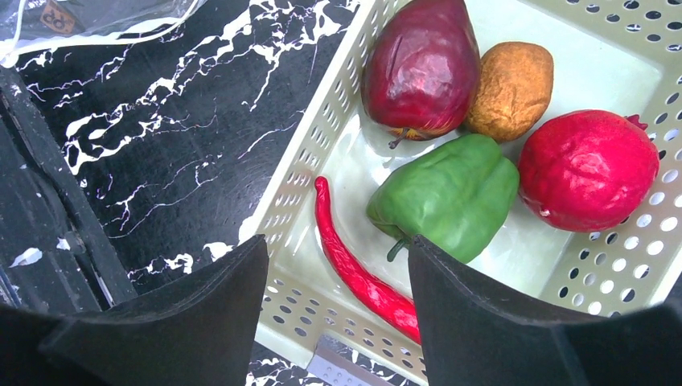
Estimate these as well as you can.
If someone said the camera shows the dark red round fruit at 588,161 on the gripper's left, would you disagree or agree?
Answer: disagree
Should the camera pan right to bring the bag at 43,24 to the centre of the shot?
Answer: no
